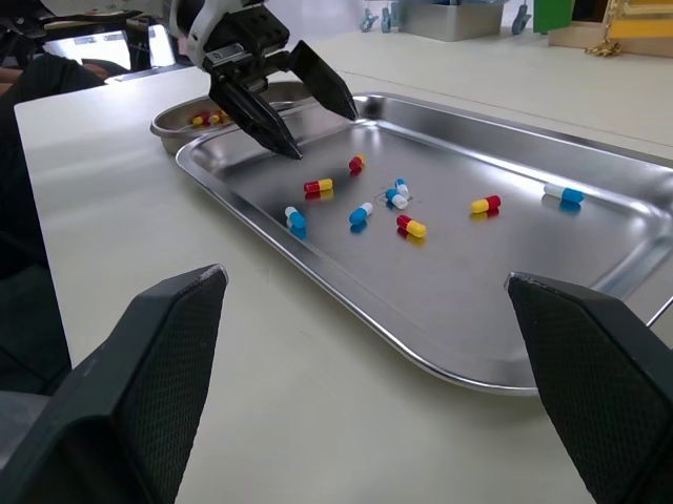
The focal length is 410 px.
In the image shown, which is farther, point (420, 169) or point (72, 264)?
point (420, 169)

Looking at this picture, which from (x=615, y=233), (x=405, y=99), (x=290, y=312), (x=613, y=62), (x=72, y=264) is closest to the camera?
(x=290, y=312)

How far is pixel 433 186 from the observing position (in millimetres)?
277

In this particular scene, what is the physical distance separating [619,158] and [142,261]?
28.7 cm

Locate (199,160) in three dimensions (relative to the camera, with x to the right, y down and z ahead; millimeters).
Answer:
(-103, -71, 312)

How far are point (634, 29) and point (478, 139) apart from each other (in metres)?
0.331

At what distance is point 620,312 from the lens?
73mm

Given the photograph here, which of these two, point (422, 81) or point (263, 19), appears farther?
point (422, 81)

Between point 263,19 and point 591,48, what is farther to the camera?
point 591,48

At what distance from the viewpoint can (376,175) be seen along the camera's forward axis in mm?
296

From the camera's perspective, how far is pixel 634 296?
15.1 centimetres

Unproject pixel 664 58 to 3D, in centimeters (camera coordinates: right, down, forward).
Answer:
(39.0, -23.1, 47.6)

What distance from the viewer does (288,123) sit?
0.355 meters

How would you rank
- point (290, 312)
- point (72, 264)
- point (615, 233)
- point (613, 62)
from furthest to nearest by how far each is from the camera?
point (613, 62)
point (72, 264)
point (615, 233)
point (290, 312)

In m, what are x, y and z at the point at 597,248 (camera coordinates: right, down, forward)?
(0.134, -0.002, 0.205)

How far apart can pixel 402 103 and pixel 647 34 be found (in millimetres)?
336

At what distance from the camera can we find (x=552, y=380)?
3.28 inches

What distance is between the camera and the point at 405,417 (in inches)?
5.50

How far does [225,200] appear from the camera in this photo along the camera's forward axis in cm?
24.2

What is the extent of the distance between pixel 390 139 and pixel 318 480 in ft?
0.939

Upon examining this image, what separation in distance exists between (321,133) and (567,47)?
42.3 cm

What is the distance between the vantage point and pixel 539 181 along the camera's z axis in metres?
0.268

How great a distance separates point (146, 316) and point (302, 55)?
0.287m
